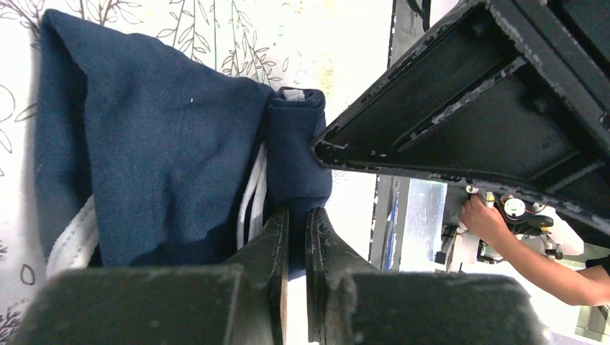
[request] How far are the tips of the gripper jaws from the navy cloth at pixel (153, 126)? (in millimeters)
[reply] approx. 82 mm
